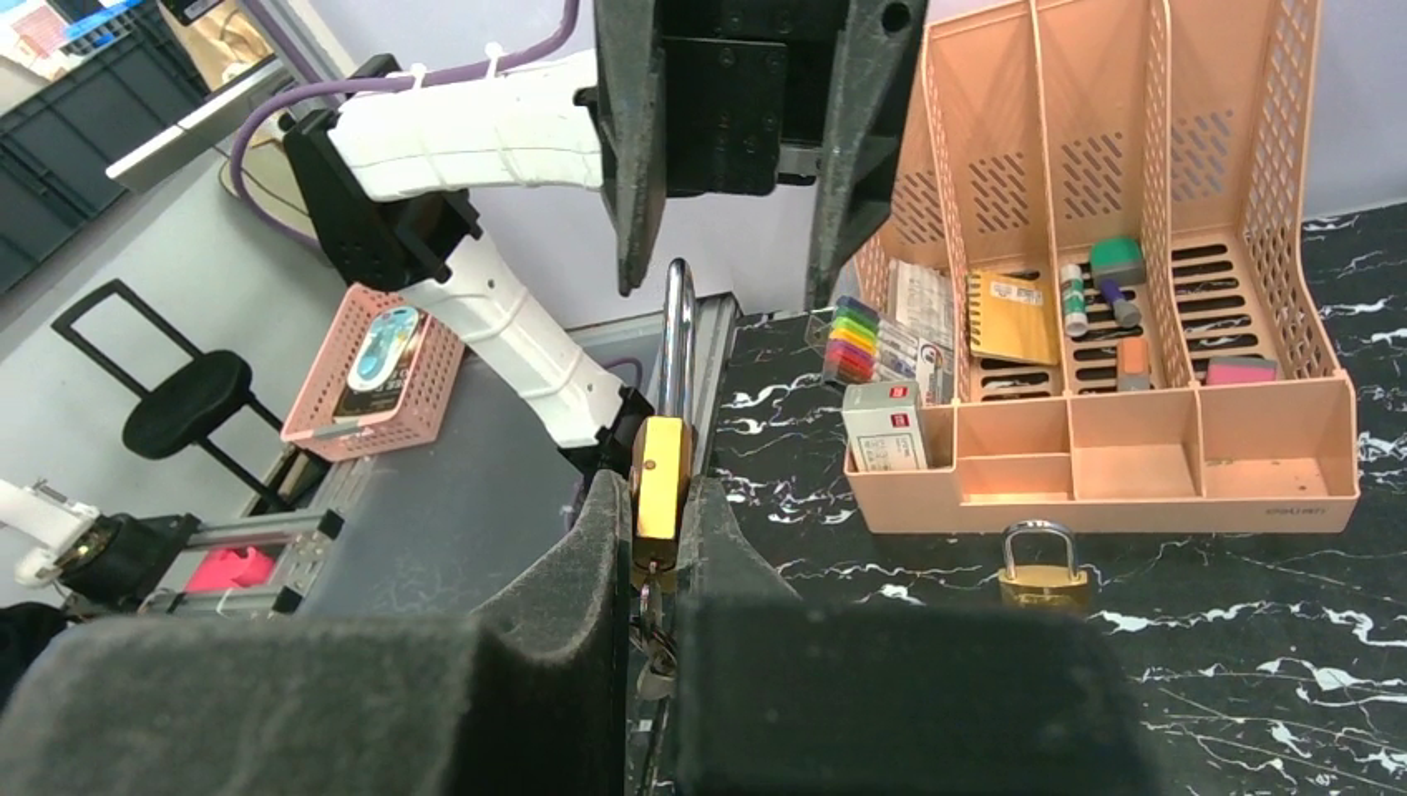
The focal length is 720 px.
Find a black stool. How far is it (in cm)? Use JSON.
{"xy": [203, 393], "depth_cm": 171.9}
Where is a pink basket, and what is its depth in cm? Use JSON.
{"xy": [394, 430], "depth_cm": 93.6}
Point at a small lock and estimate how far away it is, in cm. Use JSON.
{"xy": [1037, 584], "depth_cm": 49.4}
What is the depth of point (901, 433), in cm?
54.2
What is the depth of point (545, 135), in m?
0.374
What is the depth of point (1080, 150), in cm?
63.6
